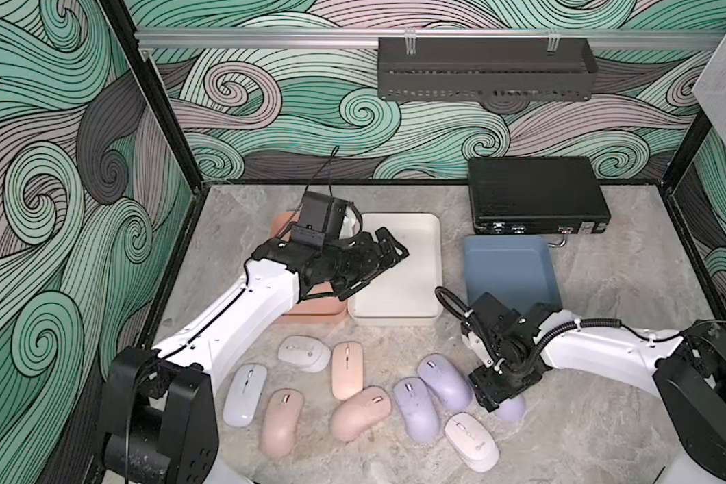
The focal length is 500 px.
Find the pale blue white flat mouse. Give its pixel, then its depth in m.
(240, 406), 0.871 m
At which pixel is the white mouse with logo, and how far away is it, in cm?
(468, 437), 82.1 cm
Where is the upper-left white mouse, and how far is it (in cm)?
(307, 354), 91.4 cm
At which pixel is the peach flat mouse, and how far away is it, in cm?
(346, 356), 92.0 cm
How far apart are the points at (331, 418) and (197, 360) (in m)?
0.454
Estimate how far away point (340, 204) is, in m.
0.702
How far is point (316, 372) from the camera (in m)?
0.911
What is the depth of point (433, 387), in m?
0.884
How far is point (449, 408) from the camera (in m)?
0.871
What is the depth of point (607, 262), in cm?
108.5
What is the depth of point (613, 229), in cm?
113.7
